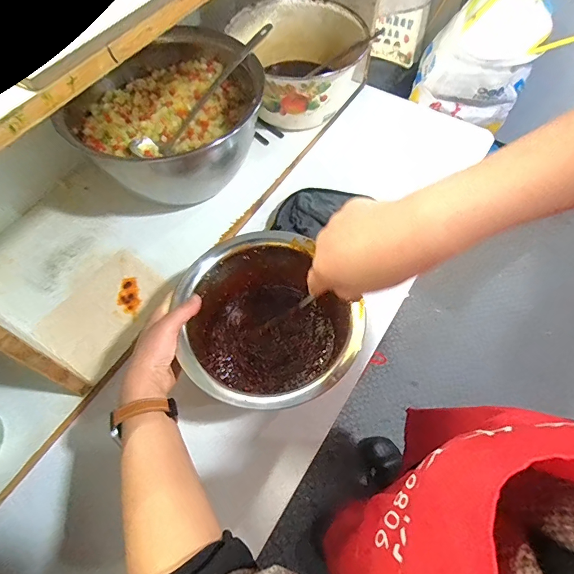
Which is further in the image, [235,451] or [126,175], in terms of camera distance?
[126,175]

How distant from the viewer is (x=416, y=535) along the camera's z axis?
1.076ft

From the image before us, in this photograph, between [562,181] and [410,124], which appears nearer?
[562,181]

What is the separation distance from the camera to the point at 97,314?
553 millimetres

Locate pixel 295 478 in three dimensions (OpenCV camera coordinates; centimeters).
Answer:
(1.0, 22.4, 46.8)

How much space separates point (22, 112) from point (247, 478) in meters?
0.412

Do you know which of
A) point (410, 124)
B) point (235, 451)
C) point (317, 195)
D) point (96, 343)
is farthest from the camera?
point (410, 124)

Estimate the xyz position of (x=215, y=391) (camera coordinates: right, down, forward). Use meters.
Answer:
(-0.072, 0.105, 0.405)

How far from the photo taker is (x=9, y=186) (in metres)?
0.599

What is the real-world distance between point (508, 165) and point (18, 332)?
0.599m

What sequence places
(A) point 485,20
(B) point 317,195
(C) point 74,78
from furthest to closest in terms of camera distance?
1. (A) point 485,20
2. (B) point 317,195
3. (C) point 74,78

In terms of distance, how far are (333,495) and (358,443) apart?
18.7 cm

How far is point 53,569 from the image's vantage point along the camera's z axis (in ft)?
1.411

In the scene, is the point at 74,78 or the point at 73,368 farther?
the point at 73,368

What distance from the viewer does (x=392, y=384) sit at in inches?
57.14

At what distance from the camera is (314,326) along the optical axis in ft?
1.712

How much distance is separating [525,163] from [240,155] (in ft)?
1.576

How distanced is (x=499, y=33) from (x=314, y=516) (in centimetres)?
160.8

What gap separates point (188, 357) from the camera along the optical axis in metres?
0.426

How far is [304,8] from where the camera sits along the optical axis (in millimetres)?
705

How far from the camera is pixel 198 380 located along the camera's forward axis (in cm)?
41.2

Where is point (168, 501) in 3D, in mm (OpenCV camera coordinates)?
(-91, 164, 306)

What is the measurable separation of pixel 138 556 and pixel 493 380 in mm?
1536
